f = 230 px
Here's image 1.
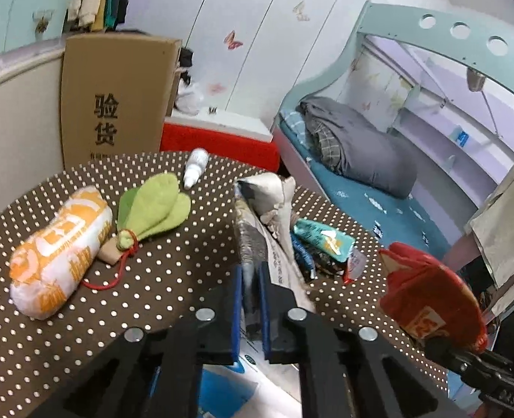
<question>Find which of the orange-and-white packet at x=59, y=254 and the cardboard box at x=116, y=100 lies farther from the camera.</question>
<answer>the cardboard box</answer>
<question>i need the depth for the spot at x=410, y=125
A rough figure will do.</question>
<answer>172 centimetres</answer>
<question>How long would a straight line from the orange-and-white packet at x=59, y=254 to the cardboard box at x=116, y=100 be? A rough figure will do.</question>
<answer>83 centimetres</answer>
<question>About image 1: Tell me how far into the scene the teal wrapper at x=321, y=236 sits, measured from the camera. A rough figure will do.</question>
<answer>24 centimetres</answer>
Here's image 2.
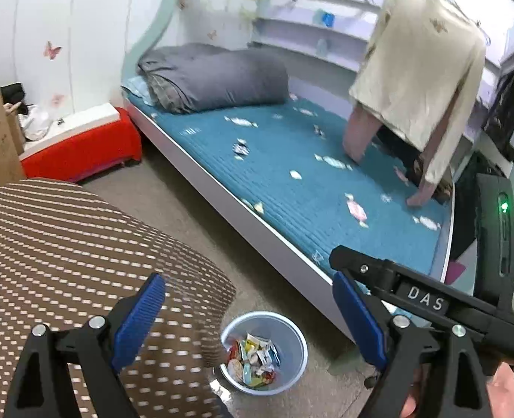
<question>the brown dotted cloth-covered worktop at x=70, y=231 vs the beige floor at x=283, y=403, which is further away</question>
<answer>the beige floor</answer>
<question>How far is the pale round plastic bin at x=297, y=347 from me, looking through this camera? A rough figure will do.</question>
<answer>59 centimetres</answer>
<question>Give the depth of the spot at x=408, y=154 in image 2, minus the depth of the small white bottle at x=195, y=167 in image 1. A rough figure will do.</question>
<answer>84 centimetres</answer>
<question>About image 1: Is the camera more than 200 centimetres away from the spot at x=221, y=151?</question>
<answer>nope</answer>
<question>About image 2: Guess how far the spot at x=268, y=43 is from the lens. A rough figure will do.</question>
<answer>161 centimetres</answer>
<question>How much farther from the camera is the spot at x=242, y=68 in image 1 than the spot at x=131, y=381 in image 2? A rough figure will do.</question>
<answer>123 centimetres</answer>
